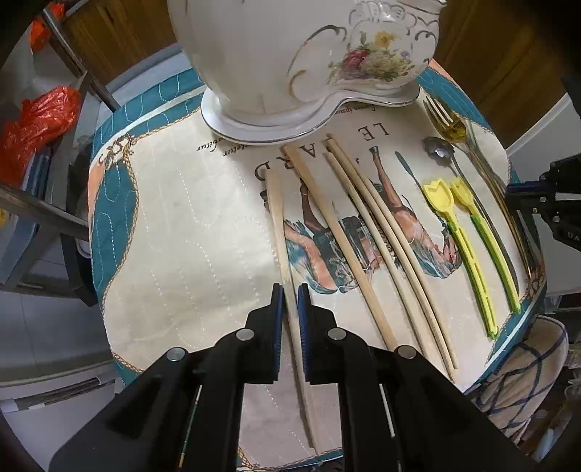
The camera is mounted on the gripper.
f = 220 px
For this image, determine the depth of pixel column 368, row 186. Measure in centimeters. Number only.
13.8

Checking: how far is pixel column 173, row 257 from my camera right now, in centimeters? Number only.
13.1

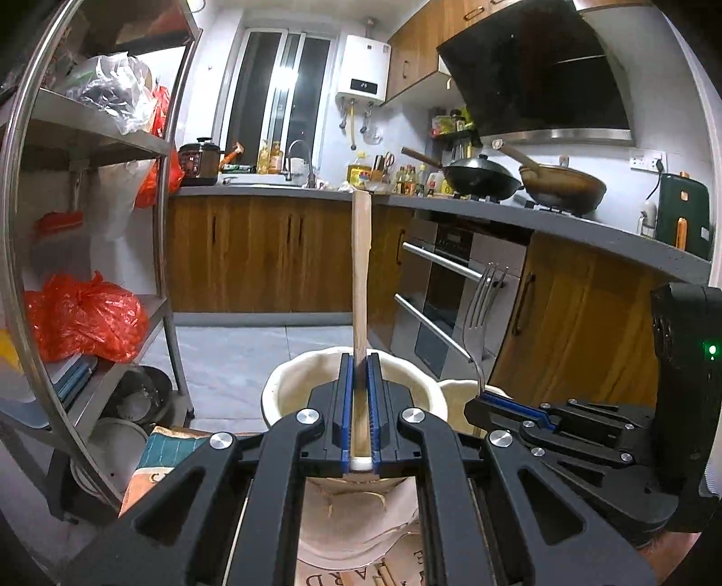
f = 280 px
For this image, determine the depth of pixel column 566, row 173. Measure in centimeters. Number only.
56.9

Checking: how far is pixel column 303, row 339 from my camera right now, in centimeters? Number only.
149.3

